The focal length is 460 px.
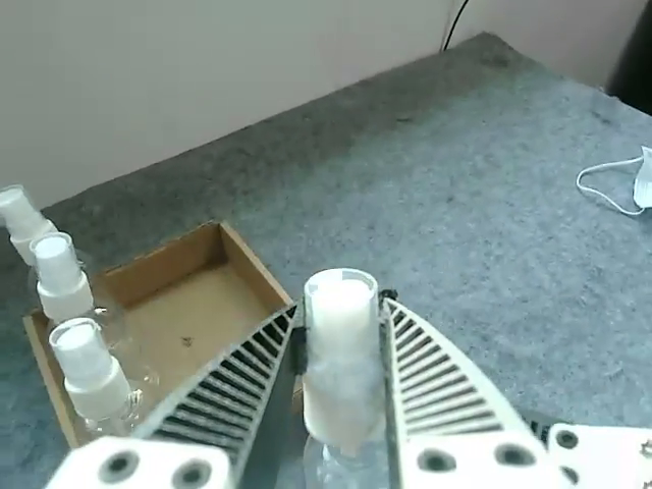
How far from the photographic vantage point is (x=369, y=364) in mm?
127

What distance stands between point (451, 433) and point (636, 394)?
12.18 inches

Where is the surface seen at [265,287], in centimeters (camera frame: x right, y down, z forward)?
(-4.4, 3.2, 33.8)

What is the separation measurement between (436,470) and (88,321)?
0.161m

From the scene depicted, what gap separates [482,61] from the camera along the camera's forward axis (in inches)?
24.57

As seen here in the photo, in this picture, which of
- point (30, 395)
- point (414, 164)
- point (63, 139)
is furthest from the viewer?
point (414, 164)

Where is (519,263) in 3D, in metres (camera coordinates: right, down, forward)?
(0.164, 0.016, 0.392)

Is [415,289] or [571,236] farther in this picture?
[571,236]

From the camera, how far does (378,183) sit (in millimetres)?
458

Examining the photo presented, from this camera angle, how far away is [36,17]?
0.345 m

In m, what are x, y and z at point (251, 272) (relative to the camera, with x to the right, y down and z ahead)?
(-0.057, 0.022, 0.350)

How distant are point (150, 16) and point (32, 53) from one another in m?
0.098

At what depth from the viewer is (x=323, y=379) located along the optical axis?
0.127 metres

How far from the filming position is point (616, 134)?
1.690 feet

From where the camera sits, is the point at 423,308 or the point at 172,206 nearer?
the point at 423,308

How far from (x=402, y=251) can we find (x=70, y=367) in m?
0.277

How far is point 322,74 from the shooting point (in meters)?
0.545

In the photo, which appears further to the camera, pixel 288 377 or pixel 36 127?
pixel 36 127

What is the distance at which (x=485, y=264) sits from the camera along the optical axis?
39.1cm

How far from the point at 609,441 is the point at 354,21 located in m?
0.509

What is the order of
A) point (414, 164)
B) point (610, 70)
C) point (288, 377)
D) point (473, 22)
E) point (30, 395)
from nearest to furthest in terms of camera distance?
point (288, 377) → point (30, 395) → point (414, 164) → point (473, 22) → point (610, 70)

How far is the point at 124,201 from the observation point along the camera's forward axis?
0.439m

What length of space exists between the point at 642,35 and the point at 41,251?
117.9 cm
